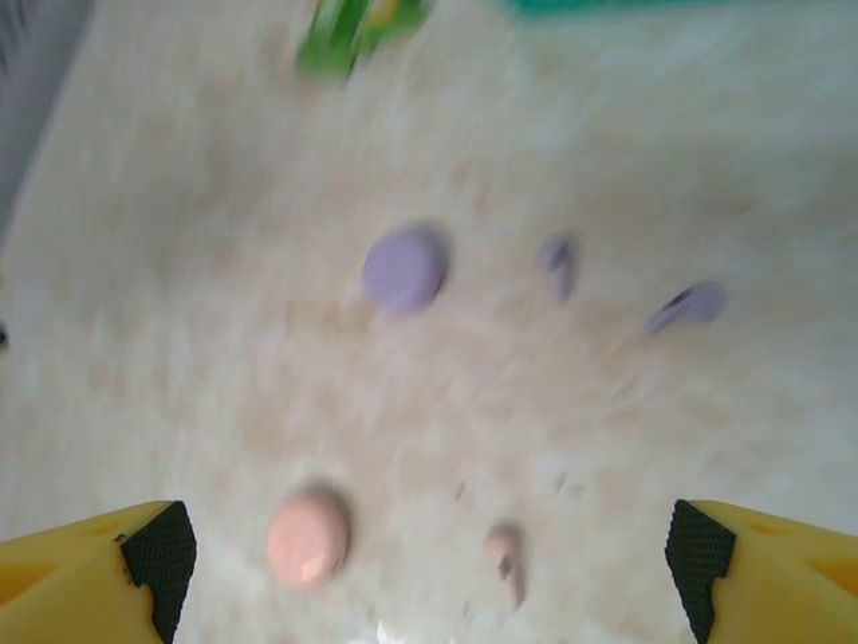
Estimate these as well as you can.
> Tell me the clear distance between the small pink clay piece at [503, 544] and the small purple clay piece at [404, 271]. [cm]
12.1
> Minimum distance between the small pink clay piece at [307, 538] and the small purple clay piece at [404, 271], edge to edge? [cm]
10.8
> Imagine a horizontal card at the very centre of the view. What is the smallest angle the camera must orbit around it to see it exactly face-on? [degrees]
32
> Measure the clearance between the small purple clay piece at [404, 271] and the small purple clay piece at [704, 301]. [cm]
10.9
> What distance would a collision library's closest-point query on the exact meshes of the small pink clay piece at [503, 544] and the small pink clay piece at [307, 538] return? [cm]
7.9
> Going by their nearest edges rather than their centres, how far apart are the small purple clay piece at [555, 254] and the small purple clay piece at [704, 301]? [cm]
4.1
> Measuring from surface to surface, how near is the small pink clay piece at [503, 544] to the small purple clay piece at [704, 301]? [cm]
11.3
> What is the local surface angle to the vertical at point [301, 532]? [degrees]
78
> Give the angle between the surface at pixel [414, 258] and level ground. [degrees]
4
